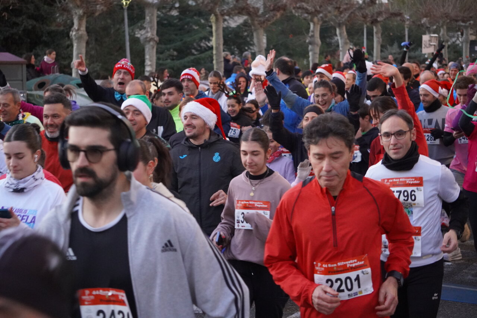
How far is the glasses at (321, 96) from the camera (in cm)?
905.0
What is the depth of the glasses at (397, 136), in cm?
542.0
